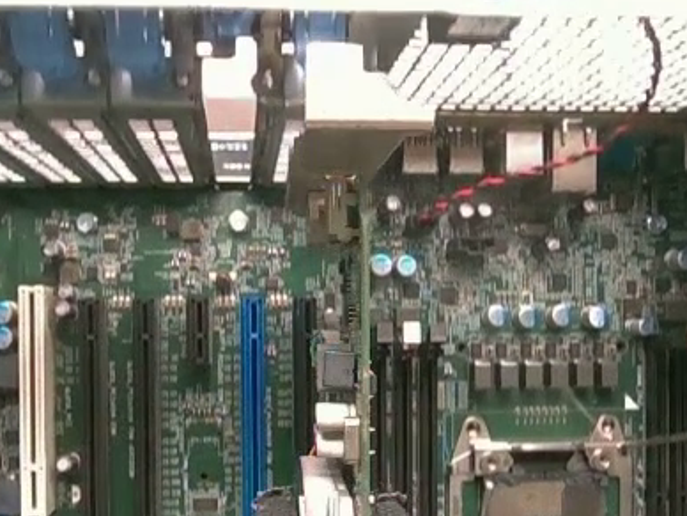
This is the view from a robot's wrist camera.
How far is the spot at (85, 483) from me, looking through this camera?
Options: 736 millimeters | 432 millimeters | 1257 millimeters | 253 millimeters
253 millimeters
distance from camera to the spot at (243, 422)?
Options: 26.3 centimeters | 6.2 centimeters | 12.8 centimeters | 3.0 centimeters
26.3 centimeters
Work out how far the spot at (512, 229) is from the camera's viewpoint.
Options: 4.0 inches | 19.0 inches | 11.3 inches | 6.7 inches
11.3 inches
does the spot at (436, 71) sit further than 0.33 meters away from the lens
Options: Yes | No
No
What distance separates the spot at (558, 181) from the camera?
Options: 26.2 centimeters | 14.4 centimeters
26.2 centimeters
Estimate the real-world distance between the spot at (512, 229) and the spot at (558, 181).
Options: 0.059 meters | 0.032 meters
0.032 meters
